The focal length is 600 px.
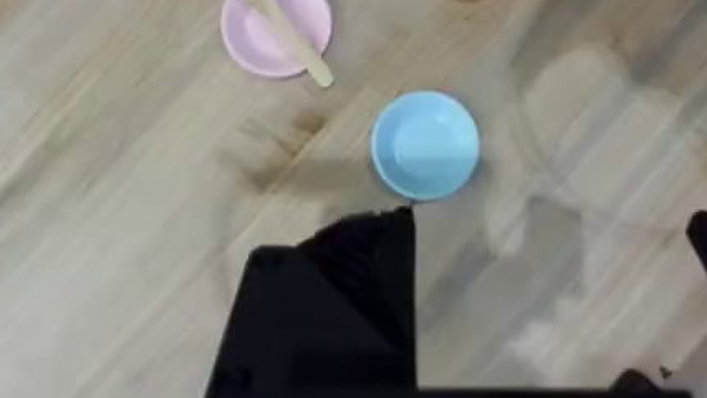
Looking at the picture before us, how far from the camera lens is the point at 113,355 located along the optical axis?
444mm

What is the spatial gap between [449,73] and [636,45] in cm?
14.8

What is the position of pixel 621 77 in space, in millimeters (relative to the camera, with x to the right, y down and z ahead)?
(206, -93, 441)

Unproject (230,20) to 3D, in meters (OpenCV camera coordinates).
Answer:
(-0.087, -0.128, 0.441)

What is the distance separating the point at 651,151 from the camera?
43.9 cm

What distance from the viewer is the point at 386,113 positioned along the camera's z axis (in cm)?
43.4

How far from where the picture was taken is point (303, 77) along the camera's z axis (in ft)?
1.47

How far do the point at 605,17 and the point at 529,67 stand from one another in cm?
7.2

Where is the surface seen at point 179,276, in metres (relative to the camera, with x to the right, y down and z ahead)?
(-0.122, 0.054, 0.445)

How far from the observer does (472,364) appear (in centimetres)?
43.7

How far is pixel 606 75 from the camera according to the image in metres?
0.44

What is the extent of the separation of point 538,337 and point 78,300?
329 millimetres

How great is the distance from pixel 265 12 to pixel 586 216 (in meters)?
0.28

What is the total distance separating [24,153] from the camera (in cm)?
45.0

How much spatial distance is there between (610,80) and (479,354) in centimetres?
22.9

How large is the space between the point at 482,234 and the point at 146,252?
0.791 ft

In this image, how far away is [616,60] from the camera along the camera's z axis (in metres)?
0.44

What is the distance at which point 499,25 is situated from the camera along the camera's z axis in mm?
445
